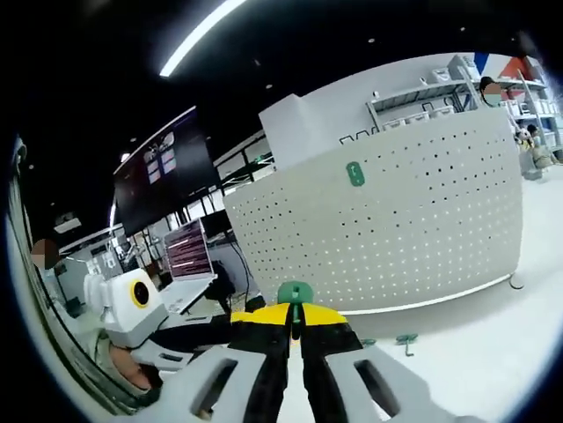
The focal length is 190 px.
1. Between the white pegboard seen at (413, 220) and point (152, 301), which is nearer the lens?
Point (152, 301).
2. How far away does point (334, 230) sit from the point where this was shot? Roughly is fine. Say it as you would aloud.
Thirty-six centimetres.
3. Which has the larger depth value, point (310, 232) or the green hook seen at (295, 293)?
Point (310, 232).
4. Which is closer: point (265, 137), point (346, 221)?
Point (346, 221).
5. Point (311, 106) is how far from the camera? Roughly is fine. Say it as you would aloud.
Two hundred fifty-nine centimetres.
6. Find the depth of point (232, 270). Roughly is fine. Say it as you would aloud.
Two hundred forty-five centimetres.
